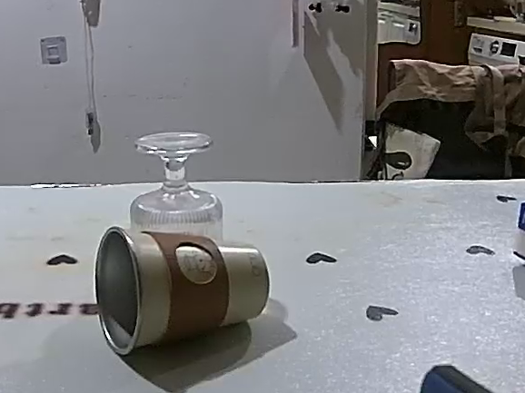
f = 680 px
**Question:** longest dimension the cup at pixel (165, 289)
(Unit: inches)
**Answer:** 4.7in

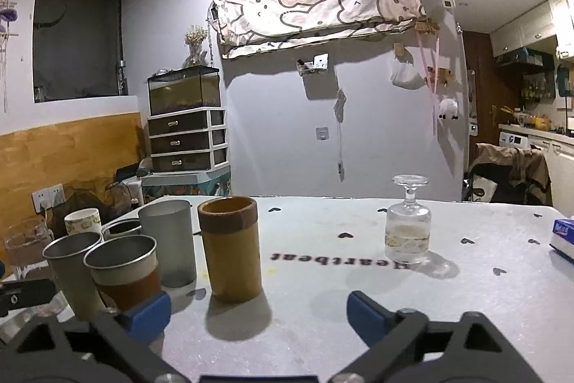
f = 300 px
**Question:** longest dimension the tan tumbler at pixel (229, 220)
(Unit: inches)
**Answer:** 5.4in

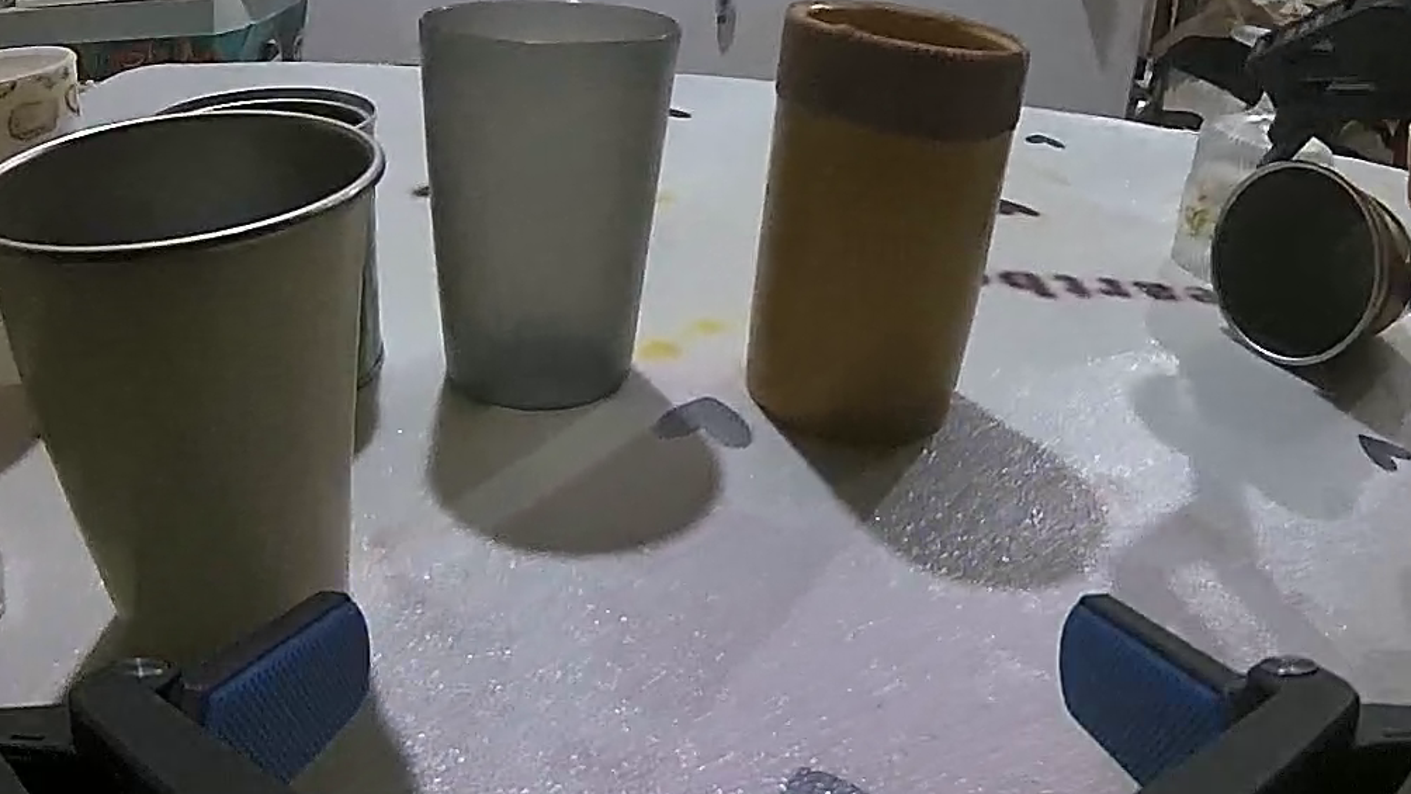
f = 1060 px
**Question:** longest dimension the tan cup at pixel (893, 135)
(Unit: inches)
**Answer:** 5.4in

